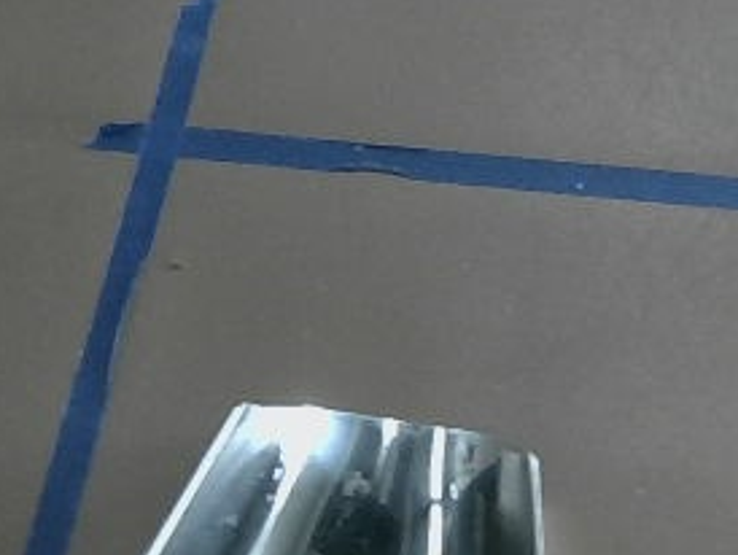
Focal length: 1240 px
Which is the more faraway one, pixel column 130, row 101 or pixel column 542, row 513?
Pixel column 130, row 101.
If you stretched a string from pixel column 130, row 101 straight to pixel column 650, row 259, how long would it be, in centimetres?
14.9 cm.
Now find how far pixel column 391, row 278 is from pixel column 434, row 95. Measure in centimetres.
5.8 cm.
